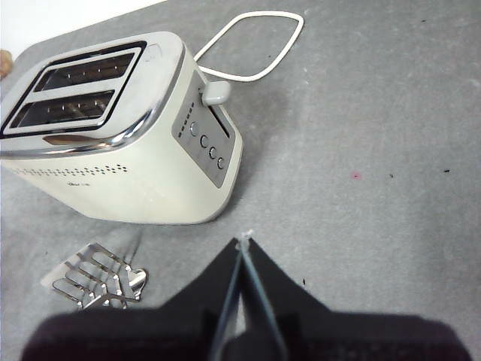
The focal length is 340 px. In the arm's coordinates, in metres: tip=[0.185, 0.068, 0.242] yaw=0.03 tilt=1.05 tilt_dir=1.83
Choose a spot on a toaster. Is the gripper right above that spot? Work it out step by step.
Toaster: at (117, 125)
Where the gripper would land: below the image
Error right in the image: about -0.137 m
Error up in the image: about 0.161 m
Image right, in the arm's axes = (cos(yaw), sin(yaw)) = (cos(0.03), sin(0.03)) = (1.000, 0.030)
Image up, in the arm's axes = (-sin(yaw), cos(yaw)) = (-0.030, 1.000)
Move = error right * image right + error up * image up = -0.137 * (1.000, 0.030) + 0.161 * (-0.030, 1.000) = (-0.142, 0.157) m
Goal = tip + move = (0.185, 0.068) + (-0.142, 0.157) = (0.043, 0.225) m
Length of the move = sqrt((-0.142)^2 + 0.157^2) = 0.212 m
Lined up (within 0.02 m)? 0.212 >= 0.02, so no
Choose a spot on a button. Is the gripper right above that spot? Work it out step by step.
Button: at (213, 152)
Where the gripper would land: below the image
Error right in the image: about -0.093 m
Error up in the image: about 0.195 m
Image right, in the arm's axes = (cos(yaw), sin(yaw)) = (cos(0.03), sin(0.03)) = (1.000, 0.030)
Image up, in the arm's axes = (-sin(yaw), cos(yaw)) = (-0.030, 1.000)
Move = error right * image right + error up * image up = -0.093 * (1.000, 0.030) + 0.195 * (-0.030, 1.000) = (-0.099, 0.192) m
Goal = tip + move = (0.185, 0.068) + (-0.099, 0.192) = (0.086, 0.260) m
Length of the move = sqrt((-0.099)^2 + 0.192^2) = 0.216 m
Lined up (within 0.02 m)? 0.216 >= 0.02, so no
